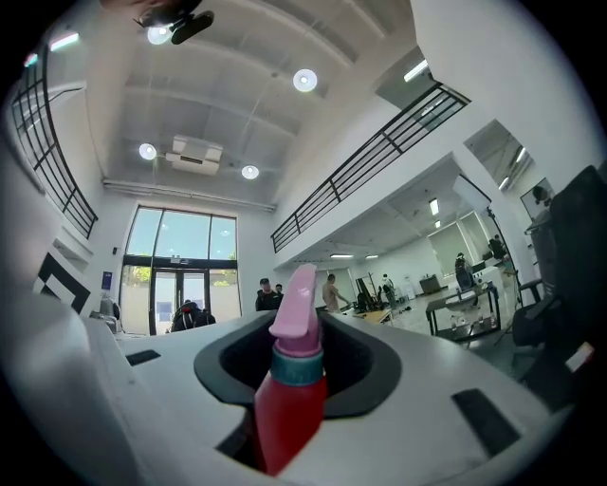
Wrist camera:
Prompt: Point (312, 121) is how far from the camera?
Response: I'd say 3.07 m.

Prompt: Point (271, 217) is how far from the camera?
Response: I'd say 4.79 m.

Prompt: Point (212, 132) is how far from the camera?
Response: I'd say 2.83 m.

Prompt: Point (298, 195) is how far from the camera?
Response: I'd say 3.66 m.

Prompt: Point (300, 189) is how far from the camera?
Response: I'd say 3.60 m.

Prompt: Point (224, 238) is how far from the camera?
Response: I'd say 3.82 m.

